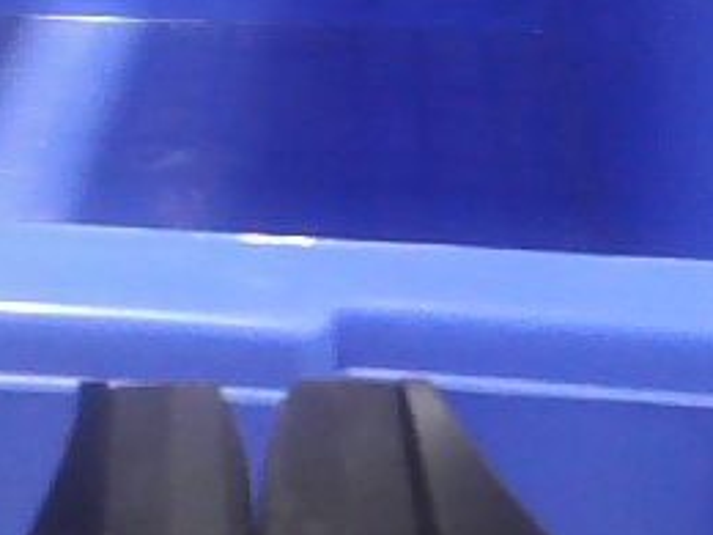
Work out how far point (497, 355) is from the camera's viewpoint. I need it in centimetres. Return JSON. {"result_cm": 20.9}
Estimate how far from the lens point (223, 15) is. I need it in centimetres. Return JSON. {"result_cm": 65.9}
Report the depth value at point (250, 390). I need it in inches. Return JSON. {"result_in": 8.1}
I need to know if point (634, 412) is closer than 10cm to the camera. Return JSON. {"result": false}
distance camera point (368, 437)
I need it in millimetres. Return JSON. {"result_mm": 102}
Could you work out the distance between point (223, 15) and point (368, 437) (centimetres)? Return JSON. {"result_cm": 57.7}
